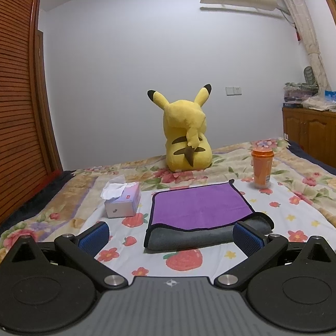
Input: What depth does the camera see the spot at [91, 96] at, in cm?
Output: 179.4 centimeters.
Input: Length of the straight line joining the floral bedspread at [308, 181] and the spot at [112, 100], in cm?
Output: 180.1 centimeters.
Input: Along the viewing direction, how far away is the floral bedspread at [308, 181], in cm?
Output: 64.5 centimeters.
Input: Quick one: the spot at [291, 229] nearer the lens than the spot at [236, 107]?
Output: Yep.
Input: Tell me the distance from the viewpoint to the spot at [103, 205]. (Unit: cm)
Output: 66.3 centimeters.
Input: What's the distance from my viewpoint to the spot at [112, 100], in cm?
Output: 182.2 centimeters.
